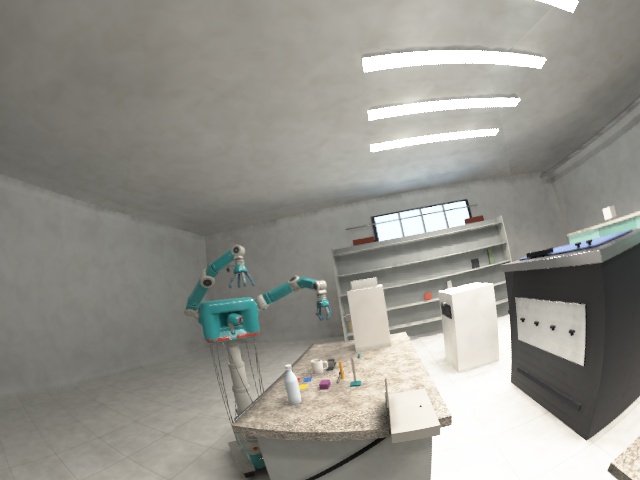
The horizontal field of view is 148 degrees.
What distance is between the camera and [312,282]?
162.0cm

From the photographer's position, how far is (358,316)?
1.961m

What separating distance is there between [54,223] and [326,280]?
254.23 inches

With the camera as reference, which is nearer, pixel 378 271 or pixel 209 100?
pixel 209 100

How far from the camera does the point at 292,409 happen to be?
1021 millimetres

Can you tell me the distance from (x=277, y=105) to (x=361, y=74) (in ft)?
3.353

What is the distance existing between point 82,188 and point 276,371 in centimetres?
487.1

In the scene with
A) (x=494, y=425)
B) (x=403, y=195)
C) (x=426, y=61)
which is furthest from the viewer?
(x=403, y=195)

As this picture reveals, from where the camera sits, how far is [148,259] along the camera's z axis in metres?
5.012

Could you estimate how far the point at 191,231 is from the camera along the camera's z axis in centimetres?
678.7

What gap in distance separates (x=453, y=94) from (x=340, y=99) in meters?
1.538

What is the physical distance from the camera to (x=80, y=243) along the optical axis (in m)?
3.171

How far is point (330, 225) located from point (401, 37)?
5.253 meters

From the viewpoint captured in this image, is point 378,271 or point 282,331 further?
point 282,331

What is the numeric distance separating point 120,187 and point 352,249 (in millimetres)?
4774

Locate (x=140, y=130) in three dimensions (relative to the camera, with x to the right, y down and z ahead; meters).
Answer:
(-2.217, -1.352, 2.287)

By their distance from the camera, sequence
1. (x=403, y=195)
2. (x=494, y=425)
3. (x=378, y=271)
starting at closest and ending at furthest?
(x=494, y=425), (x=378, y=271), (x=403, y=195)

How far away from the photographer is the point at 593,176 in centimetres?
342.7

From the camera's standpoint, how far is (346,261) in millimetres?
5176

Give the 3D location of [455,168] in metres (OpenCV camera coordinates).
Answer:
(3.165, -1.670, 5.029)

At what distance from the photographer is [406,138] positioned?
11.968 ft

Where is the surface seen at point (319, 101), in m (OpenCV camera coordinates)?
(-0.006, -1.633, 2.610)
